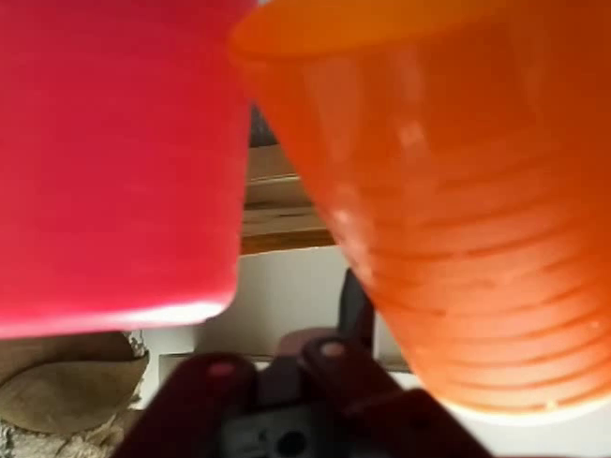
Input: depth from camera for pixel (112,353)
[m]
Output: 1.300 m
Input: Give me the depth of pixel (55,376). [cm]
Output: 122.0 cm
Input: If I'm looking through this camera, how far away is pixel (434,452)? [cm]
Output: 8.6 cm
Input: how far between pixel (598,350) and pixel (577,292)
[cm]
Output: 1.5 cm
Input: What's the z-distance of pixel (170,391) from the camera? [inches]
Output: 4.3 in
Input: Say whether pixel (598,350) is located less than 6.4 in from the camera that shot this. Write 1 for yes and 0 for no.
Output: 1
